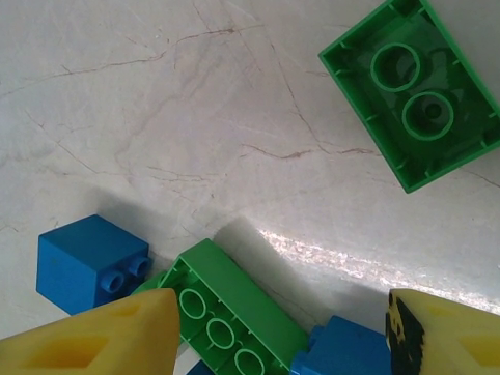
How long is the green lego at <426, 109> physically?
4.7 centimeters
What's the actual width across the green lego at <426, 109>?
3.0 centimeters
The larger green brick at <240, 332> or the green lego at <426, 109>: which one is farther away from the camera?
the larger green brick
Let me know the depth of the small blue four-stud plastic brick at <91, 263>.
17.5 centimeters
